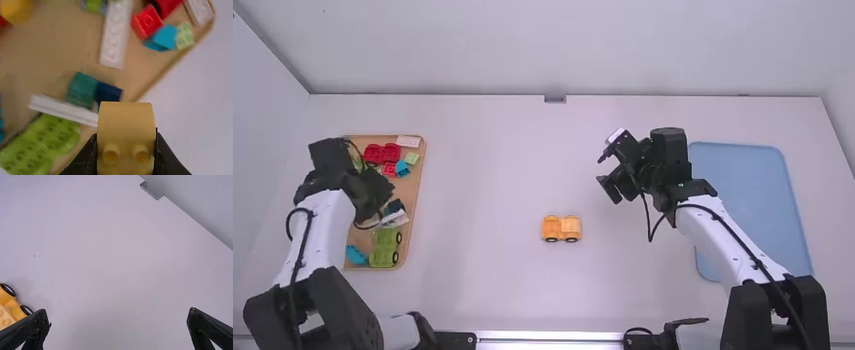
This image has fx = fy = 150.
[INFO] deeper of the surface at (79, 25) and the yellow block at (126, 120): The surface at (79, 25).
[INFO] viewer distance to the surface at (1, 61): 18.7 centimeters.
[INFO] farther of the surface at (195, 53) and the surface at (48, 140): The surface at (195, 53).
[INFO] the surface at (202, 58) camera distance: 25.3 centimeters.
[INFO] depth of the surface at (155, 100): 23.9 centimeters.
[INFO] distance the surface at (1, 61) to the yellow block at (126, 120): 19.0 centimeters.
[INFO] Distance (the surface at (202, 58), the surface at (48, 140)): 27.0 centimeters.
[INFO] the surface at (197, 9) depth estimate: 23.0 centimeters.
